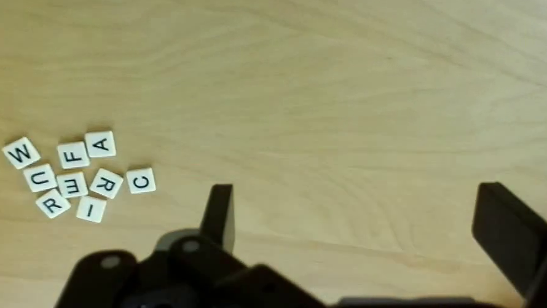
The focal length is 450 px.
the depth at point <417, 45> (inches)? From where the picture was taken, point <417, 45> is about 13.0 in away.
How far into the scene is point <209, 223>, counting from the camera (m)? The range from the camera to point <209, 223> is 0.131 m.
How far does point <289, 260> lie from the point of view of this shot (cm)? From where the picture was taken, point <289, 260> is about 39.0 cm away.
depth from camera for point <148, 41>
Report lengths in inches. Point <148, 41> has a depth from the camera of 12.1 in.
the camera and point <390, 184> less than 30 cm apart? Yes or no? no
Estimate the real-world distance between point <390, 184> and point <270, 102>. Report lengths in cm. The segment joining point <390, 184> and point <270, 102> has a length of 12.4 cm.
